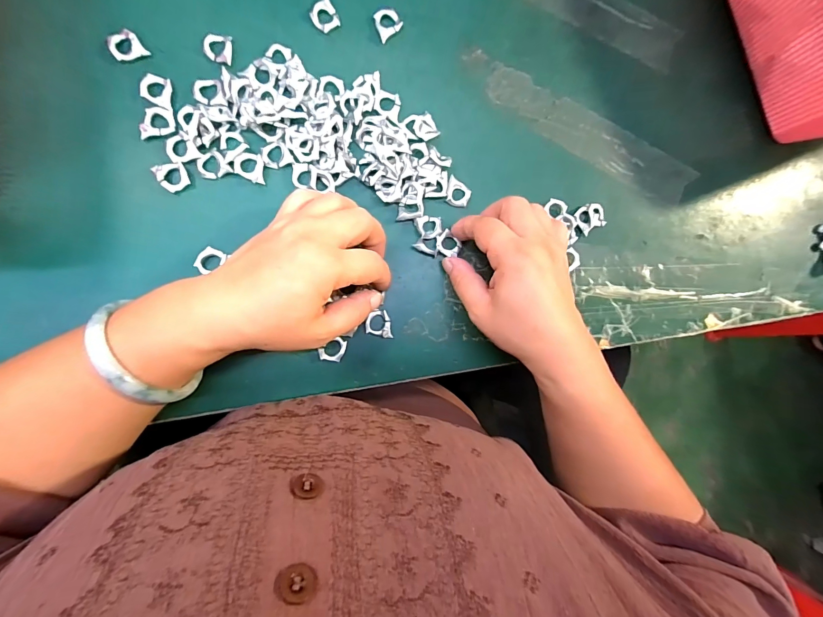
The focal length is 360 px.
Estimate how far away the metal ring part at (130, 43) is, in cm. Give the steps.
Edge pixels: (107, 37), (151, 54)
Actual size ≈ 3.3 cm
Size in pixels = sqrt((151 - 107)^2 + (54 - 37)^2) = 47 px
Distance from the camera = focal length * actual size / size in pixels = 360 * 3.3 / 47 = 25.3 cm
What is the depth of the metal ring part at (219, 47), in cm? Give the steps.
Edge pixels: (217, 34), (217, 62)
Actual size ≈ 2.0 cm
Size in pixels = 62 - 34 = 28 px
Distance from the camera = focal length * actual size / size in pixels = 360 * 2.0 / 28 = 25.7 cm
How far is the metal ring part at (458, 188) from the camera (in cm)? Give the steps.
Edge pixels: (452, 175), (452, 205)
Actual size ≈ 2.5 cm
Size in pixels = 205 - 175 = 30 px
Distance from the camera = focal length * actual size / size in pixels = 360 * 2.5 / 30 = 30.0 cm
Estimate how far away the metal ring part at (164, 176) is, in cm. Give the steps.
Edge pixels: (165, 163), (179, 191)
Actual size ≈ 2.2 cm
Size in pixels = sqrt((179 - 165)^2 + (191 - 163)^2) = 31 px
Distance from the camera = focal length * actual size / size in pixels = 360 * 2.2 / 31 = 25.5 cm
